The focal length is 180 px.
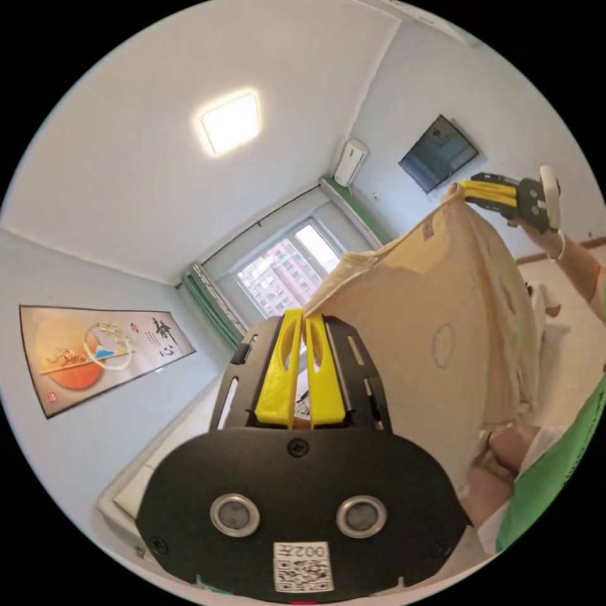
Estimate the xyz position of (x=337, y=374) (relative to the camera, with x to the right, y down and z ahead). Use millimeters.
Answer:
(13, 29, 76)

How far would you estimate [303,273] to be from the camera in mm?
2945

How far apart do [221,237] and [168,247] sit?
830 mm

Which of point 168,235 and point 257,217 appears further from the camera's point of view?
point 257,217

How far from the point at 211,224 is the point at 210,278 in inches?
32.51

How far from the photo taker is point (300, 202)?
8.992 ft

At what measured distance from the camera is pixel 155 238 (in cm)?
143.0

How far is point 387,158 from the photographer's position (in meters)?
1.750

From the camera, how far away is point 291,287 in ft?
9.532

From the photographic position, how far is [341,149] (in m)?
2.001

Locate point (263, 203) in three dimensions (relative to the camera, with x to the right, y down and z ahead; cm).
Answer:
(-65.3, -156.9, 235.5)

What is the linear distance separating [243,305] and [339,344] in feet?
9.064

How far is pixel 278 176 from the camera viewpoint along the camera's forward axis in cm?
201.0

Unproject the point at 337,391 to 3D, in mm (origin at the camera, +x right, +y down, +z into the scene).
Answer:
(13, 34, 69)

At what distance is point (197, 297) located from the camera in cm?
235.8

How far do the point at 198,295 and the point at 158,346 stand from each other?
117.7 cm

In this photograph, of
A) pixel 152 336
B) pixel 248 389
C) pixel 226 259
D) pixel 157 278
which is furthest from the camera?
pixel 226 259

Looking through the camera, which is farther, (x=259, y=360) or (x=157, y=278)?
(x=157, y=278)

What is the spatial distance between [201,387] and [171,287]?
5.396 ft

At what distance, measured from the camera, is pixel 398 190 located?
2.058 m

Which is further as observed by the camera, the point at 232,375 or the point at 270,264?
the point at 270,264

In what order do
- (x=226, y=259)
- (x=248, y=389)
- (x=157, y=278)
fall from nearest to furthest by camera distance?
(x=248, y=389) < (x=157, y=278) < (x=226, y=259)

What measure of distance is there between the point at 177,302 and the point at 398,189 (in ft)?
11.746
